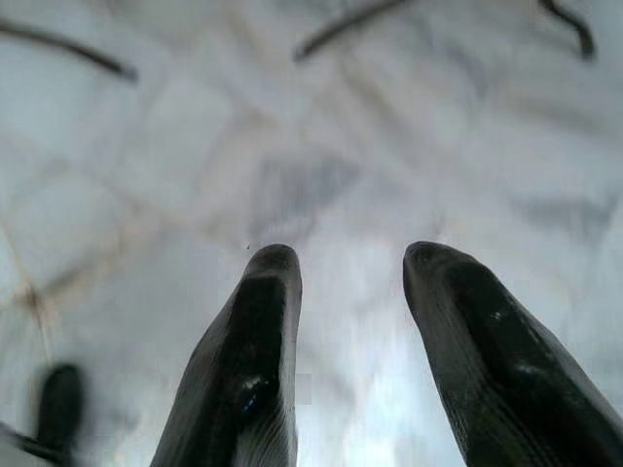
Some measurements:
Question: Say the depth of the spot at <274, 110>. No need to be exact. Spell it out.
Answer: seven hundred seventy-nine millimetres

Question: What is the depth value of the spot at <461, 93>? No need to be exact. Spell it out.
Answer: eight hundred thirteen millimetres

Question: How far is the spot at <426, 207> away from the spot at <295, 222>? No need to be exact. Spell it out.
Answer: two hundred fifty-six millimetres

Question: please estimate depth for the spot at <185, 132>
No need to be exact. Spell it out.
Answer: seven hundred fifty-nine millimetres

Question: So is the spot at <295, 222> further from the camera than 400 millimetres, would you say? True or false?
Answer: true

